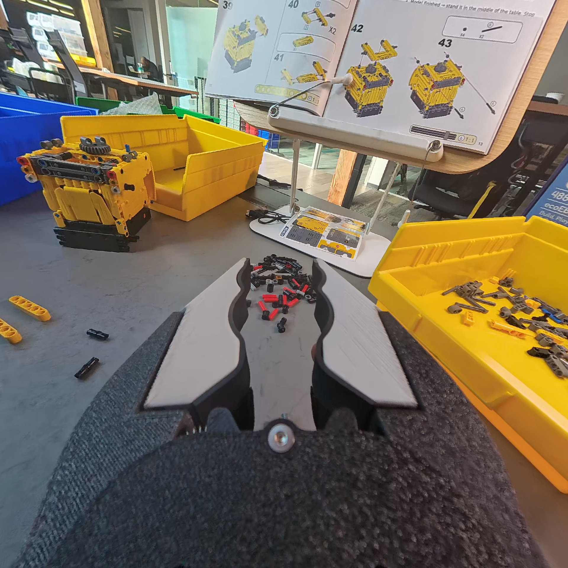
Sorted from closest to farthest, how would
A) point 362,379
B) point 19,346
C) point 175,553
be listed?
point 175,553, point 362,379, point 19,346

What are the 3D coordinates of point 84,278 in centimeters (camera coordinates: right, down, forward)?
(-21.0, -0.5, 25.1)

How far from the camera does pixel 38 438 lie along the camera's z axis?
0.141 meters

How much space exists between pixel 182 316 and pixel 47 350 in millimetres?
176

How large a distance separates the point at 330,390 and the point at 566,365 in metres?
0.324

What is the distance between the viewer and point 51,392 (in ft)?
0.531

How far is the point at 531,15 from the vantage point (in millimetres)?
237

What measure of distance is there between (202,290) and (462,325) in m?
0.303

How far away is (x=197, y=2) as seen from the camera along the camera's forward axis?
13.948 ft

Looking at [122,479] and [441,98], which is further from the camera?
[441,98]

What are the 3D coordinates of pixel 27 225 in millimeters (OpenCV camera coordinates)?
(-332, -76, 308)

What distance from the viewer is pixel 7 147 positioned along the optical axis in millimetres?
324

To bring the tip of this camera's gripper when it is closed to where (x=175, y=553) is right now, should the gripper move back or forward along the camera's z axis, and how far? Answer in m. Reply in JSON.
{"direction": "back", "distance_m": 0.115}

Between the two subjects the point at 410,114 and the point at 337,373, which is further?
the point at 410,114

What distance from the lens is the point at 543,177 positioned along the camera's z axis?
1331mm

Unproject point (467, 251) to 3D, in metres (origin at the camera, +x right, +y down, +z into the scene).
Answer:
(0.237, -0.043, 0.307)

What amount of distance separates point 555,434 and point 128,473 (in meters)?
0.225

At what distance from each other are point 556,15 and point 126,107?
67.7 cm

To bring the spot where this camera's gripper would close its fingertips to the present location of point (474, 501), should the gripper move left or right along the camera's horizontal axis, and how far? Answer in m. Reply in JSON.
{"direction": "right", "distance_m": 0.037}

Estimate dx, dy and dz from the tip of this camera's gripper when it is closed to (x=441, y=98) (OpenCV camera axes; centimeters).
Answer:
(17.2, -18.9, 10.8)

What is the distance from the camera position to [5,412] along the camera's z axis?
0.149 m

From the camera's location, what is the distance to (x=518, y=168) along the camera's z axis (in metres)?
1.470

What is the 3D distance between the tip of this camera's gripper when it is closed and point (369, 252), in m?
0.281

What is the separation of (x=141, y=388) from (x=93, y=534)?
0.030 meters

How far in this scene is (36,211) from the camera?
0.339 metres

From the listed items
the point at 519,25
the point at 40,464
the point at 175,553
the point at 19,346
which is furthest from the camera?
the point at 519,25

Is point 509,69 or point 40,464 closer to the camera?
point 40,464
